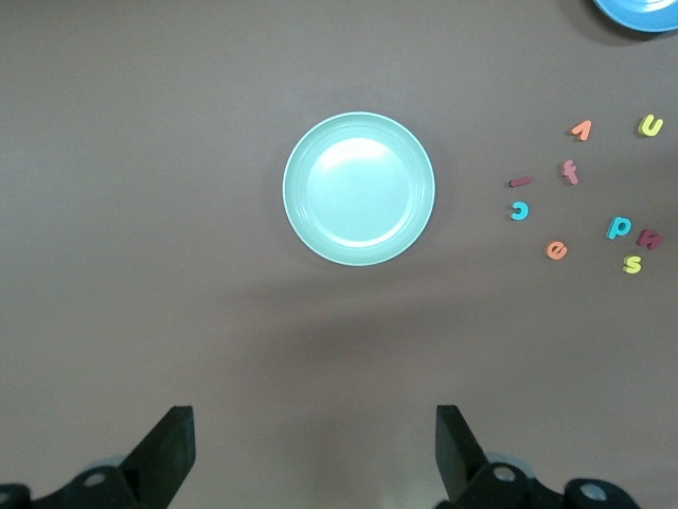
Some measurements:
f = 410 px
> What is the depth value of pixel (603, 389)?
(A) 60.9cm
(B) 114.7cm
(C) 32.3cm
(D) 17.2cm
A
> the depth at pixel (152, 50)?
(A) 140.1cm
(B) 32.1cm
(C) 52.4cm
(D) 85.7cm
C
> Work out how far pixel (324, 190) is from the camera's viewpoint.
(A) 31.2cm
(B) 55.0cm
B
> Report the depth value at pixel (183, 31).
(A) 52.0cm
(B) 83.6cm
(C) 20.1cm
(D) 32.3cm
A
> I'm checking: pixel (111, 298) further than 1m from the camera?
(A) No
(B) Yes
A
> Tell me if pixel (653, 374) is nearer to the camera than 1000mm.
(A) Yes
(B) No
A
